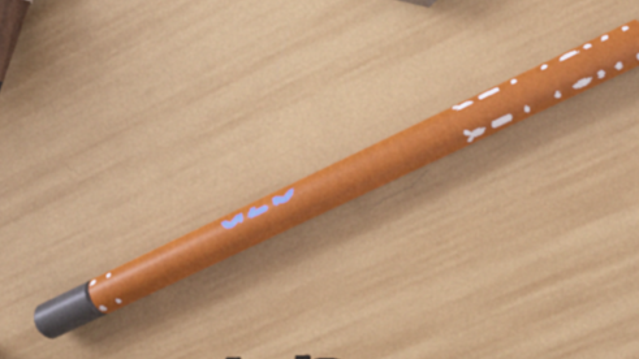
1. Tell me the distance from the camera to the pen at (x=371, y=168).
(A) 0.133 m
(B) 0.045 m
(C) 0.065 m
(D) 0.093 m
A
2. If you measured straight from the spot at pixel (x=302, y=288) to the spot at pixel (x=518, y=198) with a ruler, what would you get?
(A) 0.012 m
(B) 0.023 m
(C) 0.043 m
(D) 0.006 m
C
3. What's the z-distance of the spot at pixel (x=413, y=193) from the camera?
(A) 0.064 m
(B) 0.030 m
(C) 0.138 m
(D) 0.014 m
C
